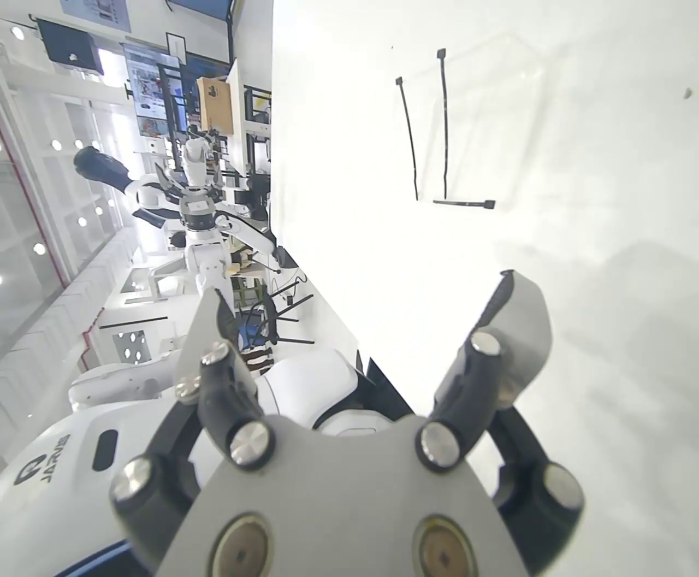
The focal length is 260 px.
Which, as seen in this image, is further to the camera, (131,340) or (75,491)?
(131,340)

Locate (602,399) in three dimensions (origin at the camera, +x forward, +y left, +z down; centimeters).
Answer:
(13.8, -14.0, 6.9)

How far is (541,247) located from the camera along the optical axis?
0.518 ft

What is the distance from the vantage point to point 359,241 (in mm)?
346

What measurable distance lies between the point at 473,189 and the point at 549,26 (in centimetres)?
9.7

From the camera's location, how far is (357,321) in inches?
14.54

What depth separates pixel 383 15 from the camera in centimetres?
26.0

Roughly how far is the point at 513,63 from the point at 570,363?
196 mm

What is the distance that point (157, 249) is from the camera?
15.668 ft

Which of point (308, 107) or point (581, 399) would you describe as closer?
point (581, 399)

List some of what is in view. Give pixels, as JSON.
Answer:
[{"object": "crosswise tie", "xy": [463, 203]}]

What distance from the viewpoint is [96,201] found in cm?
444.2

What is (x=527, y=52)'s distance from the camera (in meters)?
0.16

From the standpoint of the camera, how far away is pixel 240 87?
1351 millimetres

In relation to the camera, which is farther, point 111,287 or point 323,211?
point 111,287

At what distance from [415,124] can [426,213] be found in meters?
0.09

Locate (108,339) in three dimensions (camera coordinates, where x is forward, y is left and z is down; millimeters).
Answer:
(4166, 4207, 1071)

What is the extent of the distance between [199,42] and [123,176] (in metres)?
3.68
